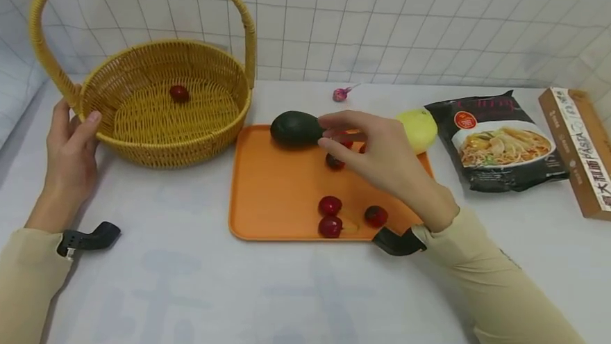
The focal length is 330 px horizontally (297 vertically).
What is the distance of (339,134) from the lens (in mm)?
464

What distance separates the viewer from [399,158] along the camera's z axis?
369mm

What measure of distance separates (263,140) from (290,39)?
0.198 metres

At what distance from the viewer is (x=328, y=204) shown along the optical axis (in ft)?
1.529

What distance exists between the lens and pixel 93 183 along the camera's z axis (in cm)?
46.3

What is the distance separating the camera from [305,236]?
0.457 m

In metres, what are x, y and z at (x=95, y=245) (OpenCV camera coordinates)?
(-0.265, 0.102, 0.413)

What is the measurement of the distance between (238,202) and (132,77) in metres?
0.322

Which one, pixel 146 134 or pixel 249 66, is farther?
pixel 146 134

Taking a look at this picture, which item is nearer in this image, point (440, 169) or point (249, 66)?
point (249, 66)

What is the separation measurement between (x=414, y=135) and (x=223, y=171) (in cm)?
28.8

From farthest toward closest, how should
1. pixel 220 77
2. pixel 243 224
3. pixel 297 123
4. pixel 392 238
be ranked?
pixel 220 77
pixel 297 123
pixel 243 224
pixel 392 238

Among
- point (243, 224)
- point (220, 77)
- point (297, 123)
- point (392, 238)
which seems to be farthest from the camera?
point (220, 77)

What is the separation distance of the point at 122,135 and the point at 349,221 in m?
0.384

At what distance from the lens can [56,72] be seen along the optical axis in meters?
0.394

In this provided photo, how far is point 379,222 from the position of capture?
468 millimetres

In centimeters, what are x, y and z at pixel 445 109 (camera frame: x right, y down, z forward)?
(23.3, -11.6, 56.1)

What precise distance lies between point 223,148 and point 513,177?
443 millimetres

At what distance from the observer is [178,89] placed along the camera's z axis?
1.785ft

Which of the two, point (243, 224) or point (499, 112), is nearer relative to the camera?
point (243, 224)

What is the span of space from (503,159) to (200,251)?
46.2cm

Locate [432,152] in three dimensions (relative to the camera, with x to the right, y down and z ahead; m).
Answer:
(0.206, -0.035, 0.548)

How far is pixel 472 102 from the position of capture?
56.2 centimetres
